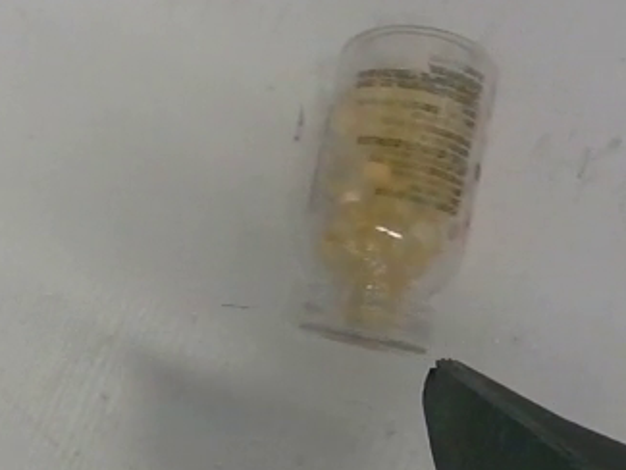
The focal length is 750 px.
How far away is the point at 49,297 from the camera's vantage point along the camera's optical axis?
0.833ft

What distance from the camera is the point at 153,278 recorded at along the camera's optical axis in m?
0.258

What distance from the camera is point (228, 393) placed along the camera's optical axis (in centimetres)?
25.3

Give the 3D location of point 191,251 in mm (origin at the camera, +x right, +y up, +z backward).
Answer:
(-43, -6, -261)

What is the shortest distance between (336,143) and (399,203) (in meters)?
0.030

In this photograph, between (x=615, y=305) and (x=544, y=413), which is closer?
(x=544, y=413)

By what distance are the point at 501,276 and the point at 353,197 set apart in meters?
0.073

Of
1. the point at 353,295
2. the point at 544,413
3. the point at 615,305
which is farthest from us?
the point at 615,305

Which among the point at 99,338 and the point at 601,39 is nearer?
the point at 99,338

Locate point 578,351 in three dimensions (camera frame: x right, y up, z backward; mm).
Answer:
(90, -40, -265)

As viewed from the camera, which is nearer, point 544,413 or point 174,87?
point 544,413

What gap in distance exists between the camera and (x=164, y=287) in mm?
258

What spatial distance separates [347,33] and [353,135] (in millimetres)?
67

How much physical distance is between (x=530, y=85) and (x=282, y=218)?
3.96 inches

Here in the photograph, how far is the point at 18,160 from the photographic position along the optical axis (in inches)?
10.31

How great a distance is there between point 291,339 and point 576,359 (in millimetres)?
97

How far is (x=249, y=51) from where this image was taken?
276 millimetres

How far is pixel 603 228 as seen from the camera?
0.899 ft

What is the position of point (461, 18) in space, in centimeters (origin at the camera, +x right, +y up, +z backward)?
(5.2, 7.8, -28.4)

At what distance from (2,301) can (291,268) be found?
0.336 feet

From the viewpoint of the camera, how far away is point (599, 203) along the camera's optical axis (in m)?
0.276

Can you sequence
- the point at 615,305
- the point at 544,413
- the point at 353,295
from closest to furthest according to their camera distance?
1. the point at 544,413
2. the point at 353,295
3. the point at 615,305

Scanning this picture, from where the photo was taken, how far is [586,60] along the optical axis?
0.285 metres
